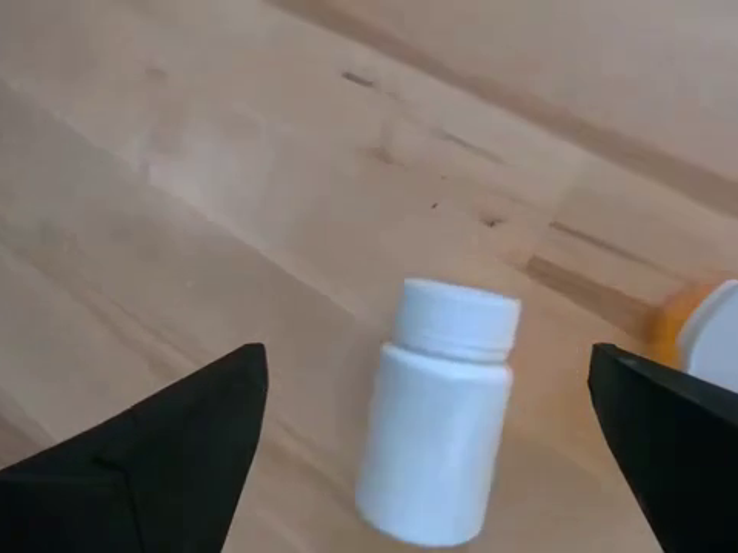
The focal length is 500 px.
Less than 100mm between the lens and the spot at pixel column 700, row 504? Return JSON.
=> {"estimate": true}
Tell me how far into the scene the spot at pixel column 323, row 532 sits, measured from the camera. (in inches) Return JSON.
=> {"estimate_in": 7.4}
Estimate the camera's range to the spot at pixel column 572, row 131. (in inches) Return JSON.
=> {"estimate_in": 6.1}
